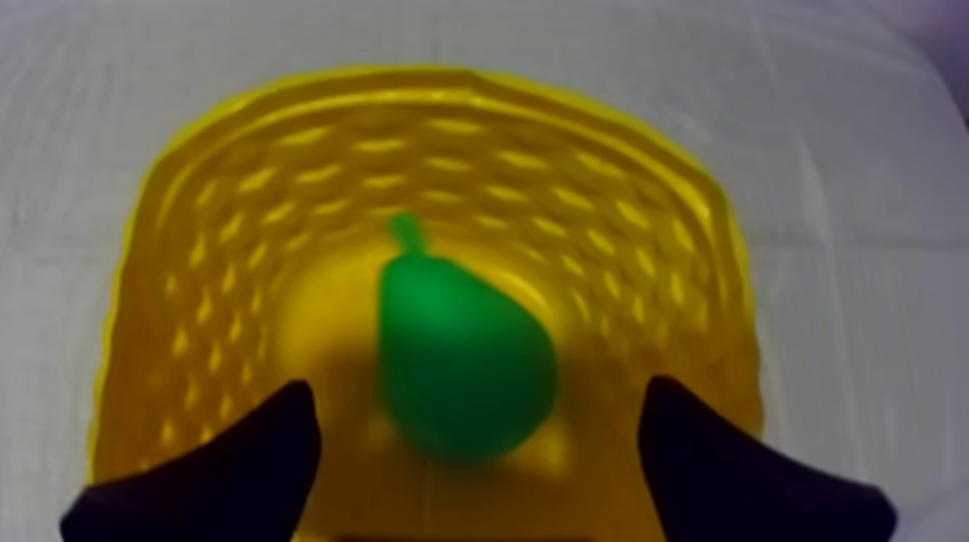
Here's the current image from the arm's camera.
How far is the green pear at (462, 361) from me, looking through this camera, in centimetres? 22.4cm.
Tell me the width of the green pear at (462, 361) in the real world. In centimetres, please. 8.4cm.
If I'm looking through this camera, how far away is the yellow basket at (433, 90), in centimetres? 16.3cm.
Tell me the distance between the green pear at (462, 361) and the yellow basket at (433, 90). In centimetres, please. 11.0cm.
